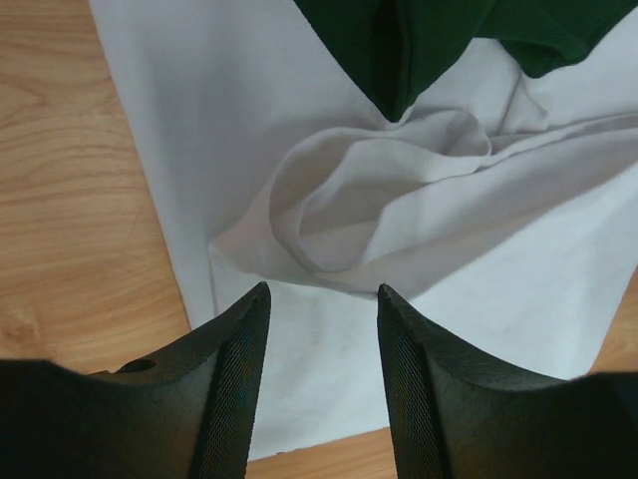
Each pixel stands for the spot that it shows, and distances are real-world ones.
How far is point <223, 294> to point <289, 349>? About 4.4 centimeters
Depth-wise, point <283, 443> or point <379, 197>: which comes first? Point <379, 197>
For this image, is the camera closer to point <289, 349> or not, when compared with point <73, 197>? Nope
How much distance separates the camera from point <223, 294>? About 17.9 centimeters
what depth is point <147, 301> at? About 17.5 centimeters
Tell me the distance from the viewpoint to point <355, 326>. About 19.5 centimeters
